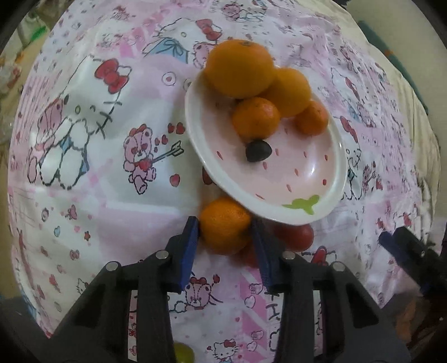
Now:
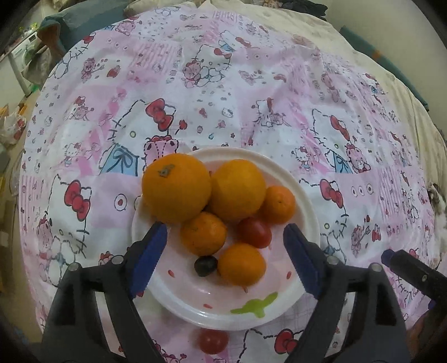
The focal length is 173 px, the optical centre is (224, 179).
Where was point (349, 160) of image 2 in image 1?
[359, 114]
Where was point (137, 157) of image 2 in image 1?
[187, 51]
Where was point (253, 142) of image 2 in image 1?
hidden
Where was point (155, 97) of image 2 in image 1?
[201, 17]
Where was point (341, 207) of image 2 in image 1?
[357, 142]
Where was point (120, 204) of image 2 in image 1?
[168, 80]
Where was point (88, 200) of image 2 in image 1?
[127, 76]
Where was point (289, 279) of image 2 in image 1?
[325, 185]
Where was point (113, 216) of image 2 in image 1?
[159, 87]
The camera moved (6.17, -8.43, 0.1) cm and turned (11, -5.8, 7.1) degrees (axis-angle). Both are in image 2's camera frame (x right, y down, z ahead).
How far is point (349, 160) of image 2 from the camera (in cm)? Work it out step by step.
Match in image 1: (359, 114)
Lens distortion: too large to triangulate
Depth ≈ 24.2 cm
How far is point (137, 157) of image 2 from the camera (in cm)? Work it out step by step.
Match in image 1: (187, 51)
Lens distortion: too large to triangulate
Depth ≈ 18.3 cm
